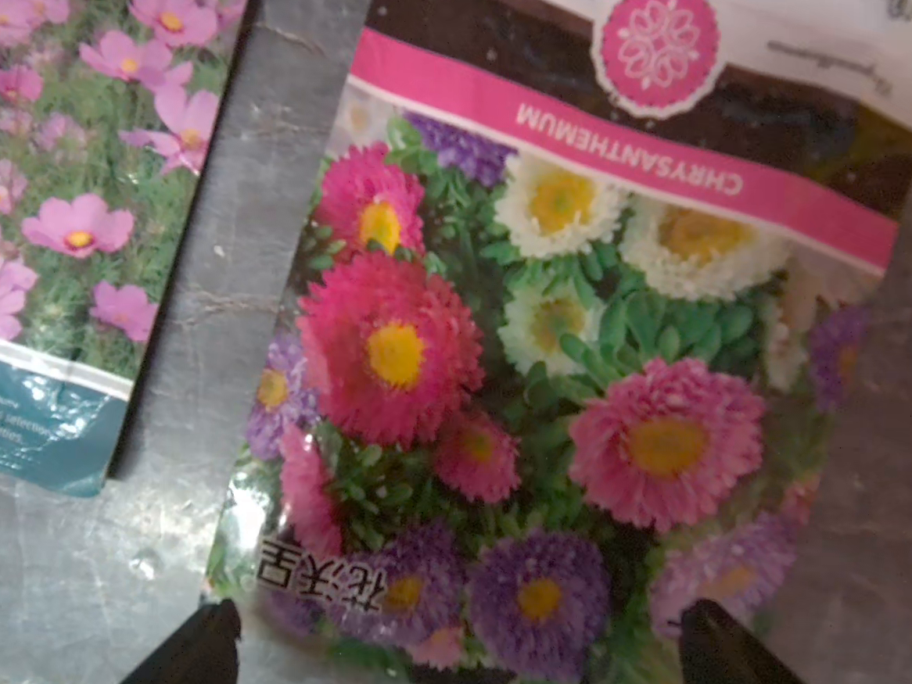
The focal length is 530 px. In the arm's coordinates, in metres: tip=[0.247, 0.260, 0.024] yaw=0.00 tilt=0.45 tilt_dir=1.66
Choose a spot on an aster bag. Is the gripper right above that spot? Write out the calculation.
Aster bag: pixel (639, 109)
Going straight down, the gripper lands at: (454, 599)
Gap right in the picture: about 0.036 m
Gap up in the picture: about 0.092 m
Picture right, in the arm's axes = (cos(yaw), sin(yaw)) = (cos(0.00), sin(0.00)) = (1.000, 0.000)
Picture up, in the arm's axes = (-sin(yaw), cos(yaw)) = (0.000, 1.000)
Move = gap right * picture right + gap up * picture up = 0.036 * (1.000, 0.000) + 0.092 * (0.000, 1.000) = (0.036, 0.092) m
Target = tip + move = (0.247, 0.260) + (0.036, 0.092) = (0.283, 0.352) m
Length of the move = sqrt(0.036^2 + 0.092^2) = 0.099 m
Lined up (within 0.02 m)? 0.099 >= 0.02, so no
